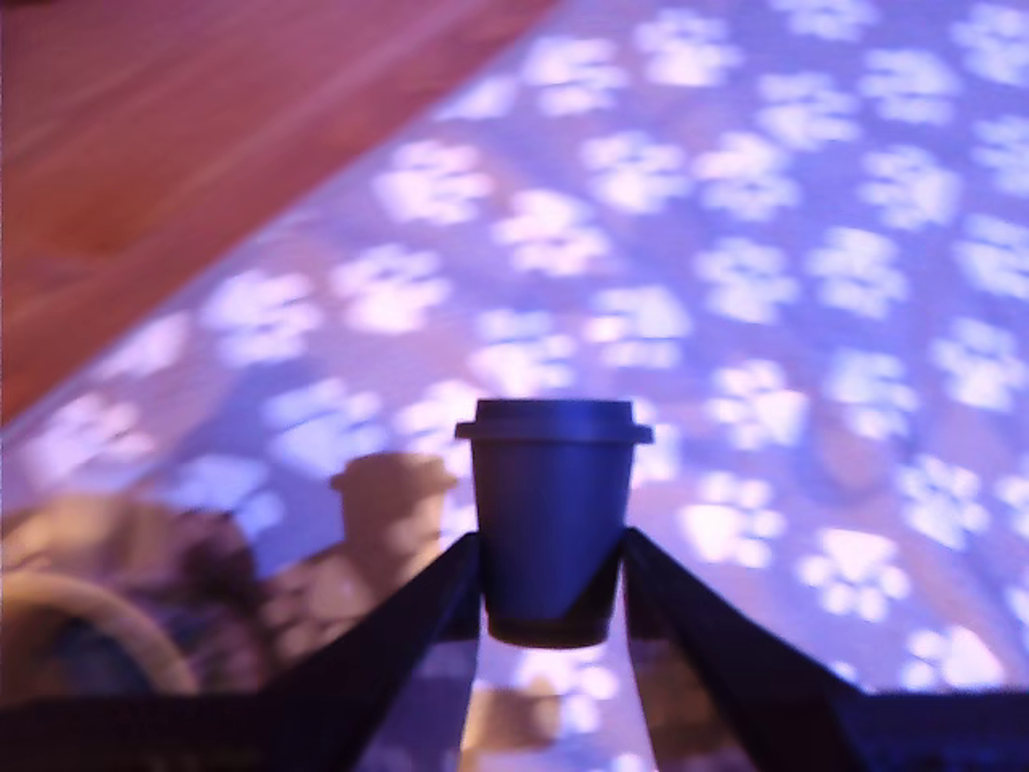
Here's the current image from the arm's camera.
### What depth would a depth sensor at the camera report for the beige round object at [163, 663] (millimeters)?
It's roughly 155 millimeters from the lens.

